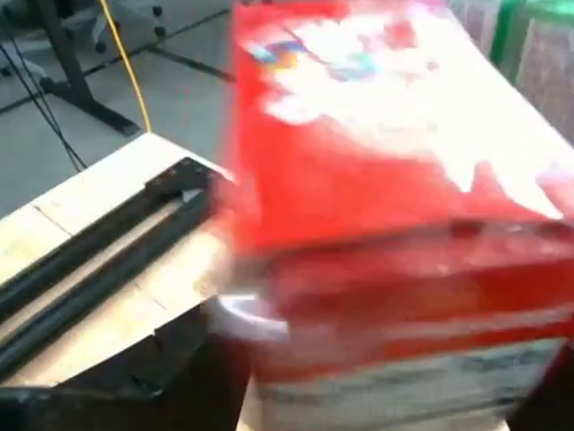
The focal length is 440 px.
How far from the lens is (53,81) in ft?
7.818

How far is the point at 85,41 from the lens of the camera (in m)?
2.838

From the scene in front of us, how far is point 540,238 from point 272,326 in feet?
0.117

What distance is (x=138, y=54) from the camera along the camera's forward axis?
8.938ft

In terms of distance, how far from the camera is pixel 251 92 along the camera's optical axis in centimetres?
7.0

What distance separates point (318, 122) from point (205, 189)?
41.9cm

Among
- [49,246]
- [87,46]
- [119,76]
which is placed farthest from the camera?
[87,46]

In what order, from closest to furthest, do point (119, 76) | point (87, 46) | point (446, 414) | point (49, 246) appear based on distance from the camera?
1. point (446, 414)
2. point (49, 246)
3. point (119, 76)
4. point (87, 46)

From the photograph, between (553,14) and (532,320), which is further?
(553,14)

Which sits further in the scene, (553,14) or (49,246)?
(49,246)

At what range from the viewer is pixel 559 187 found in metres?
0.054

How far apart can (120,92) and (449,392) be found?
2.576m

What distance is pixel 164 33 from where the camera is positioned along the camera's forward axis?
288.3cm

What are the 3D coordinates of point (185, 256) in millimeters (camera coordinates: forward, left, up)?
(432, 96, -39)

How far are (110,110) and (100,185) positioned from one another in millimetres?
1877

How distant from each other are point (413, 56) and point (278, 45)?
24 millimetres

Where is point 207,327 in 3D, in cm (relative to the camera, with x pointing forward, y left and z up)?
(7.6, 1.3, -1.9)

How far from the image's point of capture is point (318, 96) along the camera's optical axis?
0.224ft

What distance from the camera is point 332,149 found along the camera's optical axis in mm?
61

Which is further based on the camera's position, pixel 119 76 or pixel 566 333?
pixel 119 76

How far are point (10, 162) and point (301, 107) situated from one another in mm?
2301

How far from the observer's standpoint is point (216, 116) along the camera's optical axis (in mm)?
2144

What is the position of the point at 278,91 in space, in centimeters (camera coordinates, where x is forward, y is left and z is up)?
(7.0, 0.1, 2.0)
